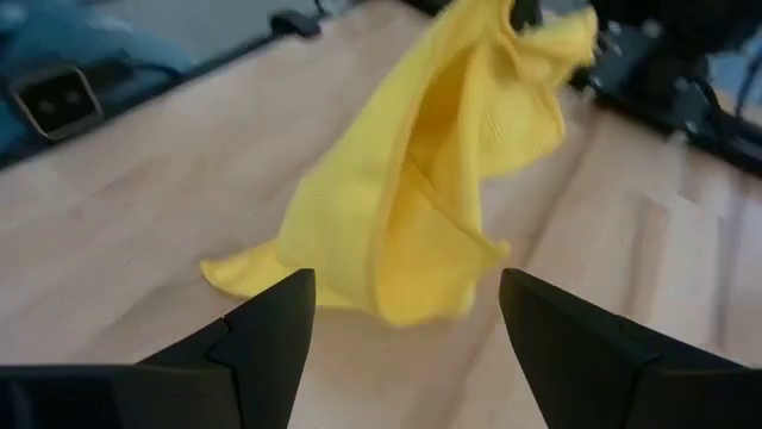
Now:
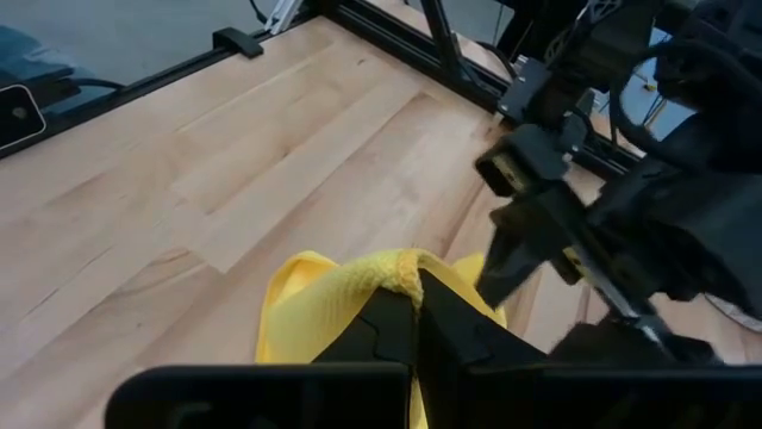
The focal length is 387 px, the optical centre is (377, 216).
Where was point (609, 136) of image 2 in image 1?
[733, 113]
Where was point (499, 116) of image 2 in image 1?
[590, 92]
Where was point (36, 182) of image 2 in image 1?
[88, 169]
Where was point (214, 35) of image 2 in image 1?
[273, 19]
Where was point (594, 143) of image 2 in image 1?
[718, 121]
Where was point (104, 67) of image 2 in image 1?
[160, 52]
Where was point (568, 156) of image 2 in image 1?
[682, 138]
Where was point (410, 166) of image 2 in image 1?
hidden
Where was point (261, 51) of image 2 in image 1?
[319, 31]
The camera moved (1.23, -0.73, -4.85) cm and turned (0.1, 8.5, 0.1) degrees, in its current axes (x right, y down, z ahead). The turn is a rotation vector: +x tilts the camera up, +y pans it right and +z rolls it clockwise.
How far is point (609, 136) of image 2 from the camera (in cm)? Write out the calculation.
Match in image 1: (733, 113)
Lens distortion: small
With the camera's turn undone = (733, 113) rotated by (-0.1, -8.5, -0.1) degrees = (639, 125)
Disparity in x = 639 − 609 = 30 px
Pixels from centre = 639 − 377 = 262 px
Depth = (focal length × move right − pixels from centre × move ahead) / disparity = (387 × 1.23 − 262 × (-4.85)) / 30 = (476.01 − (-1270.7)) / 30 = 1746.71 / 30 = 58.2 cm
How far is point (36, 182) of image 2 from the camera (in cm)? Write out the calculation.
Match in image 1: (88, 169)
Lens distortion: small
With the camera's turn undone = (88, 169) rotated by (-0.1, -8.5, -0.1) degrees = (-13, 164)
Disparity in x = -13 − 36 = -49 px
Pixels from centre = -13 − 377 = -390 px
Depth = (focal length × move right − pixels from centre × move ahead) / disparity = (387 × 1.23 − (-390) × (-4.85)) / (-49) = (476.01 − 1891.5) / (-49) = -1415.49 / (-49) = 28.9 cm
